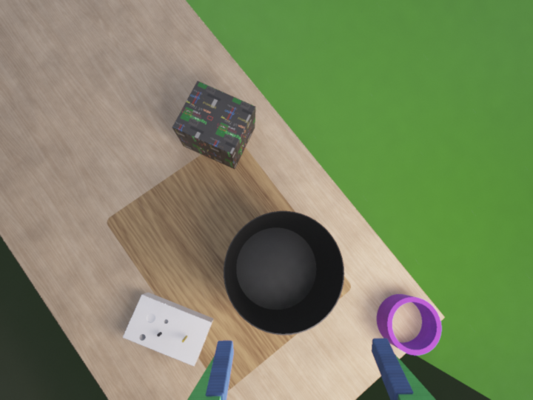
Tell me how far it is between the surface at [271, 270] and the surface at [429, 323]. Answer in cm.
About 29 cm
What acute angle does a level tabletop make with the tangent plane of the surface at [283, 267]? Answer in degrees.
About 0°
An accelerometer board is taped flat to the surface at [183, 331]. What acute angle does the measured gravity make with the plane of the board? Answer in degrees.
About 89°
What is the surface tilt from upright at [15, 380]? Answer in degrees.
About 0°
